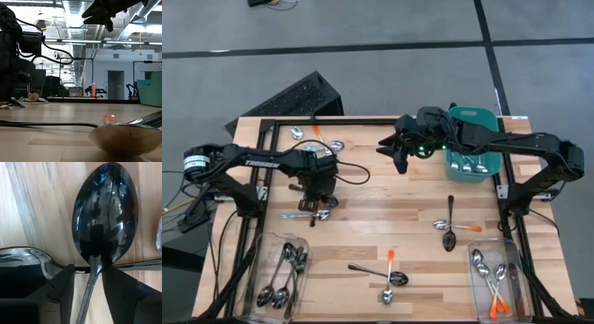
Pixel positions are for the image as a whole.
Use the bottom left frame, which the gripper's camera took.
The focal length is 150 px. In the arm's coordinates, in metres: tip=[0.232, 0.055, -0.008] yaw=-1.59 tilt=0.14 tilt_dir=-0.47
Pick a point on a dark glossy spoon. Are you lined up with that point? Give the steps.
Dark glossy spoon: pixel (104, 215)
Where the gripper would land: (87, 270)
Offset right in the picture ≈ 0.007 m
Offset up in the picture ≈ 0.040 m
Picture right, in the arm's axes = (cos(yaw), sin(yaw)) = (cos(-1.59), sin(-1.59)) = (-0.019, -1.000)
Picture up, in the arm's axes = (-sin(yaw), cos(yaw)) = (1.000, -0.019)
Move = offset right * picture right + offset up * picture up = 0.007 * (-0.019, -1.000) + 0.040 * (1.000, -0.019) = (0.040, -0.008) m
Target = tip + move = (0.232, 0.055) + (0.040, -0.008) = (0.272, 0.047) m
Distance to move = sqrt(0.040^2 + (-0.008)^2) = 0.041 m
Lined up (within 0.02 m)? 0.041 >= 0.02, so no
